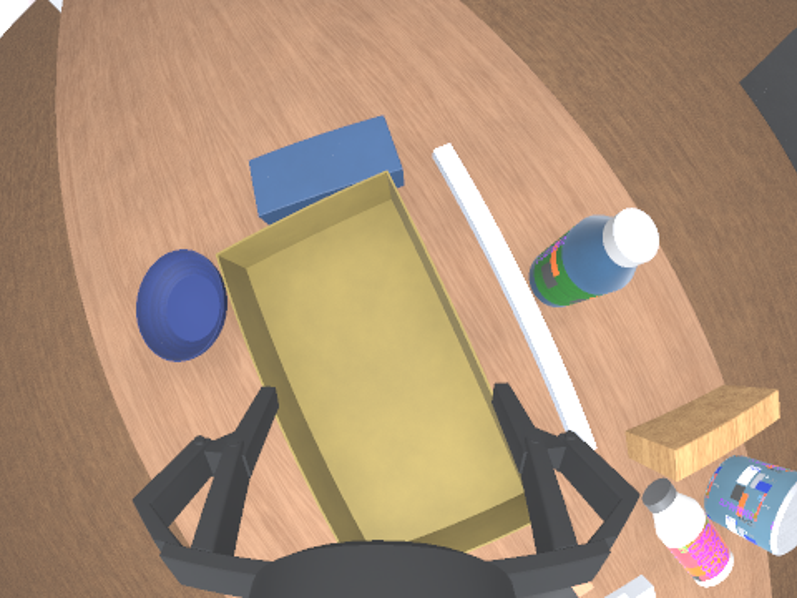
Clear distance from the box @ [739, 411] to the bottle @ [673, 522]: 2.5 cm
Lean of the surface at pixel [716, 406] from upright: 0 deg
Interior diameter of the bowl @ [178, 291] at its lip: 9.4 cm
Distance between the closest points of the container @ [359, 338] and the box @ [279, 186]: 0.7 cm
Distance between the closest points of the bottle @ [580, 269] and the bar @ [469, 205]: 0.6 cm
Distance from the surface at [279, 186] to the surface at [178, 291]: 14.0 cm
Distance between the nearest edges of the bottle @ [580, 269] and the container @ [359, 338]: 7.2 cm
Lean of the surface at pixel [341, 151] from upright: 90 deg
